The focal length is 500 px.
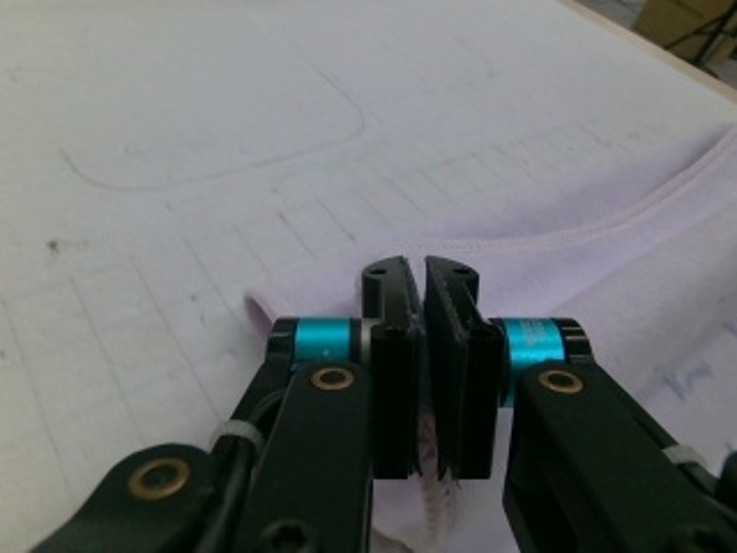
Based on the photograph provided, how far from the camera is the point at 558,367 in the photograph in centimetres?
7.4

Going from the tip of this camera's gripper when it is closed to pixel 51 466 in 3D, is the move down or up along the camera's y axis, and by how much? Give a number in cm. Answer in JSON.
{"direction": "down", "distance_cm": 4.1}

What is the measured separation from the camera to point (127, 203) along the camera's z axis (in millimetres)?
191

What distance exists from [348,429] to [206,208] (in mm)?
157

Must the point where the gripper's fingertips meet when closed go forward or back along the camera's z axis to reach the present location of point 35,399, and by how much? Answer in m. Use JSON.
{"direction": "forward", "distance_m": 0.022}

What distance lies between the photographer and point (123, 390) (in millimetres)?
142

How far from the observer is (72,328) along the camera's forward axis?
15.2 cm

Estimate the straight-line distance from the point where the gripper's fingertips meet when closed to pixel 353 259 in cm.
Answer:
8.4

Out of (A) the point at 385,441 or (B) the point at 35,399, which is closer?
(A) the point at 385,441

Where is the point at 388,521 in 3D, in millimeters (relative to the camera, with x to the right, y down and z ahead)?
(4, 56, 113)

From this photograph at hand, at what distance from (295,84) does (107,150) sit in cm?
11.1

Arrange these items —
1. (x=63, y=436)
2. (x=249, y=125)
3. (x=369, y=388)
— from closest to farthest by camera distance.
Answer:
1. (x=369, y=388)
2. (x=63, y=436)
3. (x=249, y=125)

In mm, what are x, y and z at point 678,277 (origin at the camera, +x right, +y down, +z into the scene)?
(115, 0, 185)

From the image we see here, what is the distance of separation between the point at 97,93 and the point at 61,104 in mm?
18

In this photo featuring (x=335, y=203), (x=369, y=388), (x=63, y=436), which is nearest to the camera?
(x=369, y=388)

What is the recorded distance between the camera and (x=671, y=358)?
0.632 ft

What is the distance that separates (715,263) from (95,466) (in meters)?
0.223

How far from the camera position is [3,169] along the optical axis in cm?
18.9

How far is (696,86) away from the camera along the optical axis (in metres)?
0.418

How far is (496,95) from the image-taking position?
32.1 cm

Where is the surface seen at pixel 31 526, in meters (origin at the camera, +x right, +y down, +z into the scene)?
(-0.079, 0.059, 0.116)

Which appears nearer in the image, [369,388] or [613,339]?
[369,388]

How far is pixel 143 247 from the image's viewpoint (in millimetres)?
178

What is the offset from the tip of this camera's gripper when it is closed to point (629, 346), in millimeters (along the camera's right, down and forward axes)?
(81, 17, 58)

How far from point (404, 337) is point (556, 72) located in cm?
35.4

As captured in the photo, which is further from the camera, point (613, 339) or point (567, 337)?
point (613, 339)

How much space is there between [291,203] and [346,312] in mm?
60
